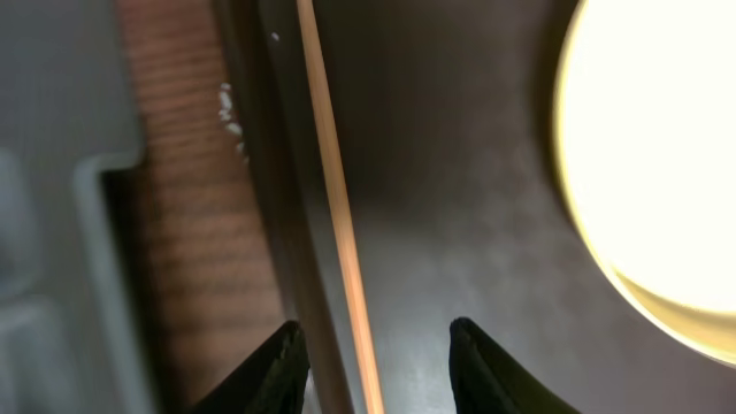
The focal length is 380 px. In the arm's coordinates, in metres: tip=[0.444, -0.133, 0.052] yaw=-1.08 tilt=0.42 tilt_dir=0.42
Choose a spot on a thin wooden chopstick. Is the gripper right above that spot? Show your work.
Thin wooden chopstick: at (307, 22)
Going straight down, the gripper lands at: (364, 288)
Error right in the image: about -0.022 m
Error up in the image: about 0.101 m
Image right, in the arm's axes = (cos(yaw), sin(yaw)) = (cos(-1.08), sin(-1.08)) = (0.471, -0.882)
Image up, in the arm's axes = (-sin(yaw), cos(yaw)) = (0.882, 0.471)
Move = error right * image right + error up * image up = -0.022 * (0.471, -0.882) + 0.101 * (0.882, 0.471) = (0.079, 0.067) m
Goal = tip + move = (0.444, -0.133) + (0.079, 0.067) = (0.523, -0.066) m
Length of the move = sqrt(0.079^2 + 0.067^2) = 0.104 m
Lined up (within 0.02 m)? 0.104 >= 0.02, so no
